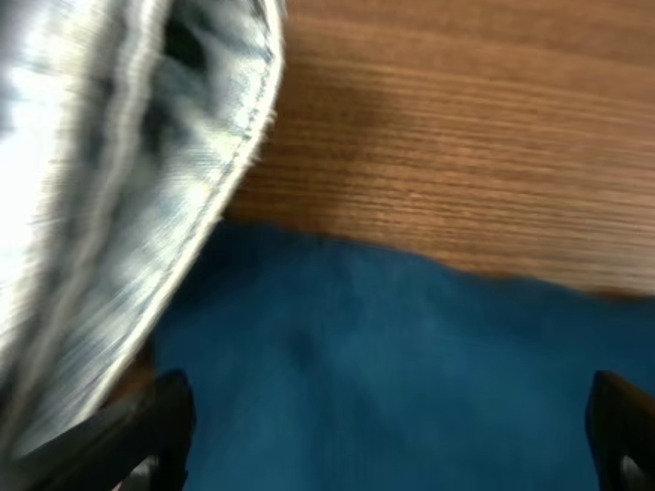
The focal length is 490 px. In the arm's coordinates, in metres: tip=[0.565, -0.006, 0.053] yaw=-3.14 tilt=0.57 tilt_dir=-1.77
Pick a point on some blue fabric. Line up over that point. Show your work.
Blue fabric: at (388, 370)
Going straight down, the gripper lands at: (366, 348)
Gap right in the image ~ 0.007 m
Gap up in the image ~ -0.008 m
Image right, in the arm's axes = (cos(yaw), sin(yaw)) = (cos(-3.14), sin(-3.14)) = (-1.000, -0.002)
Image up, in the arm's axes = (-sin(yaw), cos(yaw)) = (0.002, -1.000)
Move = gap right * image right + gap up * image up = 0.007 * (-1.000, -0.002) + (-0.008) * (0.002, -1.000) = (-0.007, 0.008) m
New position = tip + move = (0.565, -0.006) + (-0.007, 0.008) = (0.558, 0.002) m
Length of the move = sqrt((-0.007)**2 + 0.008**2) = 0.011 m
Already lined up (within 0.02 m)? 0.011 < 0.02, so yes
